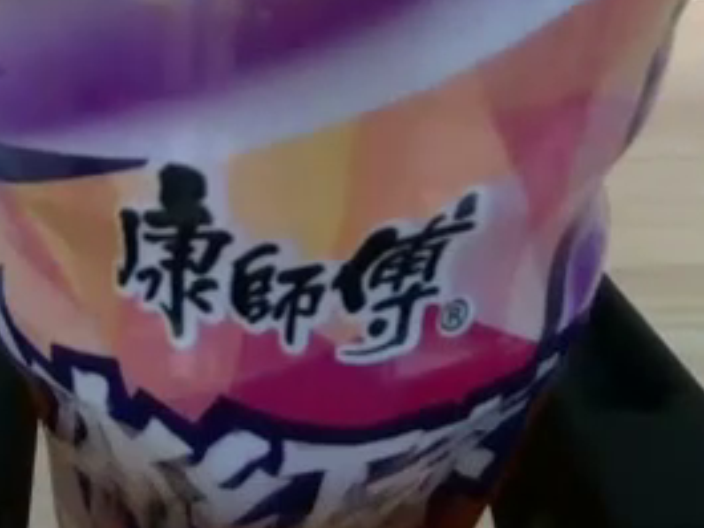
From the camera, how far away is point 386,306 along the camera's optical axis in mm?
70

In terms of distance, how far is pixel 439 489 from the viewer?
88mm

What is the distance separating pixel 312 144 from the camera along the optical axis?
0.061 m

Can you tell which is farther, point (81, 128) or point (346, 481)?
point (346, 481)

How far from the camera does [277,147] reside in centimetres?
6.0

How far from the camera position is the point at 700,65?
1.311ft

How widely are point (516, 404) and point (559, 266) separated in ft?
0.049

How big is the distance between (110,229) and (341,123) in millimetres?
19

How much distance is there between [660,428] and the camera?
87 millimetres

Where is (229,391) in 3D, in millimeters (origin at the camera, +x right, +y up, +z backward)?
(-10, -10, -71)

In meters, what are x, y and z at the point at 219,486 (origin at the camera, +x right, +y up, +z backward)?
(-0.012, -0.019, -0.077)

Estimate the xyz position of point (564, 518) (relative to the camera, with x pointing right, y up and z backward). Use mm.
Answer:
(19, -23, -88)

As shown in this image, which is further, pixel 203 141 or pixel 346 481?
pixel 346 481

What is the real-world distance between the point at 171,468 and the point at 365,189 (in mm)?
31

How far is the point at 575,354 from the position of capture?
0.312 ft

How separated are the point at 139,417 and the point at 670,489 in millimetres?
45

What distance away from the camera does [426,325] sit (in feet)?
0.238

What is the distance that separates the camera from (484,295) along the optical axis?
74 mm

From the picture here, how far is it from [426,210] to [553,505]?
38 millimetres

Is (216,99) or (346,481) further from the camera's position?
(346,481)
